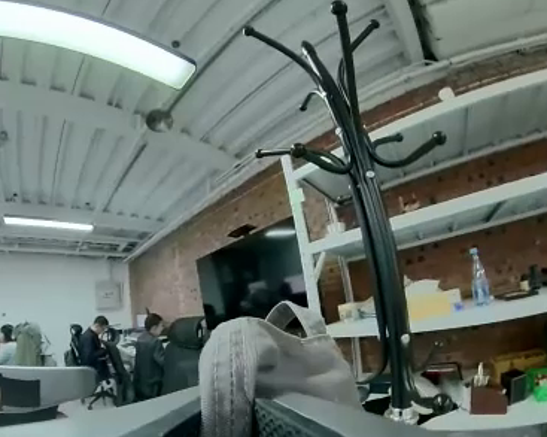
Give the 3D distance separating the surface at 291,287 and the surface at 283,217. I need it in m. Tell me briefly. It's about 0.82 m.
What margin of depth does the surface at 155,142 have over the surface at 291,287? I need it in m. Tell me briefly. By about 0.51 m.
Give me the depth of the surface at 283,217. I need it in m. Tell me briefly. It's roughly 2.07 m from the lens.
How far off is the surface at 130,305 from whoever took this picture? I need it in m. Tell me briefly. 3.84 m from the camera.
What's the z-distance of the surface at 207,325 from the camera? I need it in m. Tell me briefly. Looks like 1.81 m.
Along the viewing direction, how far away is the surface at 251,312? I need it in m. Tell me briefly. About 1.54 m from the camera.
